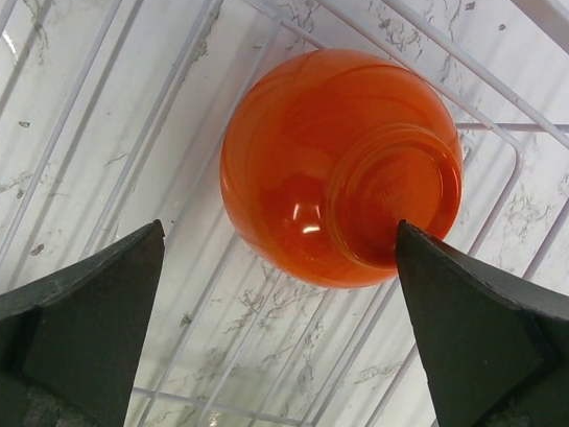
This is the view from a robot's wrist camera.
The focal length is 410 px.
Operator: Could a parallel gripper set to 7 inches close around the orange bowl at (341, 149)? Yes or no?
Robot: Yes
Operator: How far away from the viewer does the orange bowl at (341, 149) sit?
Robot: 14.0 centimeters from the camera.
